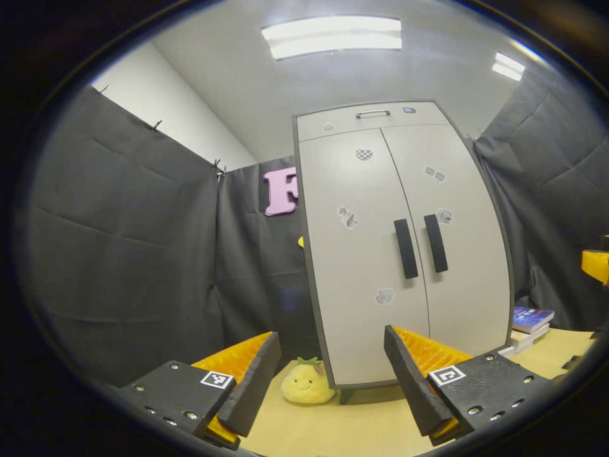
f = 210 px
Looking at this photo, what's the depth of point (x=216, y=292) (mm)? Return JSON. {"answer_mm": 985}
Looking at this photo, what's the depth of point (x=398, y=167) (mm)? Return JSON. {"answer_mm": 461}
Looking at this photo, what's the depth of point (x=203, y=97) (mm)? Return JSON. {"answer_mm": 1507}
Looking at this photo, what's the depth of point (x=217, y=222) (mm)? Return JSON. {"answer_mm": 1148}
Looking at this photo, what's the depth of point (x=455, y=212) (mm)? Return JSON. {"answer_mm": 392}
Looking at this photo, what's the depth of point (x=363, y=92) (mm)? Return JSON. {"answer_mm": 1596}
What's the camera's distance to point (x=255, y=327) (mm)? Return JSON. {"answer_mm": 979}
